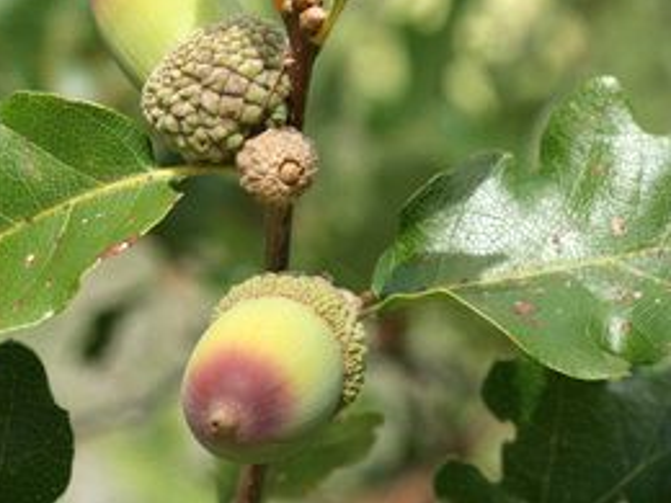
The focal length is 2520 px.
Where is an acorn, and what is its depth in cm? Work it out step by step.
Location: (274, 367)
Edges: (205, 447), (339, 290)
Size in the image = sqrt((339 - 205)^2 + (447 - 290)^2) = 206 px
Real size ≈ 2.4 cm
Distance = focal length * real size / size in the image = 2520 * 2.4 / 206 = 29.4 cm
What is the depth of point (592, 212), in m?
0.31
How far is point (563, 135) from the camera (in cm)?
31.3
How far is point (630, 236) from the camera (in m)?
0.30
